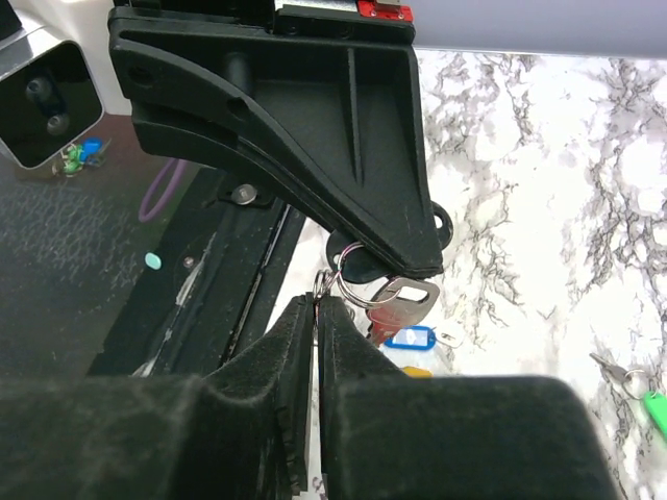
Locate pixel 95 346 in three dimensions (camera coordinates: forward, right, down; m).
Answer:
(0.399, -0.238, 0.092)

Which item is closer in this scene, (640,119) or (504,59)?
(640,119)

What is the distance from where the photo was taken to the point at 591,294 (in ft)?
1.22

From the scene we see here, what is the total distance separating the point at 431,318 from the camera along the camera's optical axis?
0.38 m

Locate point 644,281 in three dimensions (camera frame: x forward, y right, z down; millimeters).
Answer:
(371, 283, 26)

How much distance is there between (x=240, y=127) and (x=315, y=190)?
0.03 meters

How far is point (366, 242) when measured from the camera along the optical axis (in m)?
0.14

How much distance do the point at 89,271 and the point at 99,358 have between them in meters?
0.11

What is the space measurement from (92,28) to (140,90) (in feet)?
0.11

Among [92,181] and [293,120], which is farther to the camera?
[92,181]

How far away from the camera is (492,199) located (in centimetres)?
44.1

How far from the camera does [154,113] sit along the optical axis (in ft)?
0.48

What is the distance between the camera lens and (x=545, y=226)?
41.5 cm

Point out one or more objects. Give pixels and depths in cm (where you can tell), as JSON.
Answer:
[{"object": "silver key", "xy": [404, 301], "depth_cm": 14.3}, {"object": "blue tag", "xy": [406, 339], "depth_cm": 36.7}, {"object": "black tag", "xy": [360, 263], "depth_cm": 13.7}, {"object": "wire ring", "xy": [330, 282]}]

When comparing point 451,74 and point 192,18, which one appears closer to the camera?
point 192,18

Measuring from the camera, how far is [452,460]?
29mm

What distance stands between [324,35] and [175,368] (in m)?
0.34

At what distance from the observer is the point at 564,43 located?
1.963 ft
